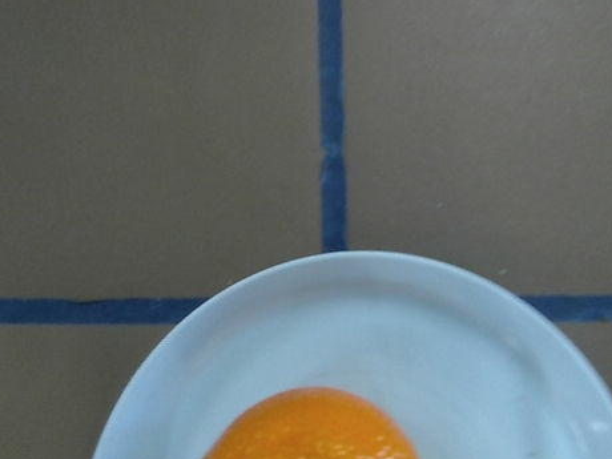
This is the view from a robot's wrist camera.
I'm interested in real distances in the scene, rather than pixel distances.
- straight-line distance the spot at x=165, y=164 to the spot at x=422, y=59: 11.1 centimeters
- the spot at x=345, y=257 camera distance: 21.6 centimeters
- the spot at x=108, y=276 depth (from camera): 24.1 centimeters
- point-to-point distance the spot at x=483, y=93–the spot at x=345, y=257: 8.8 centimeters
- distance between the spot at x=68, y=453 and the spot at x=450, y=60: 20.9 centimeters
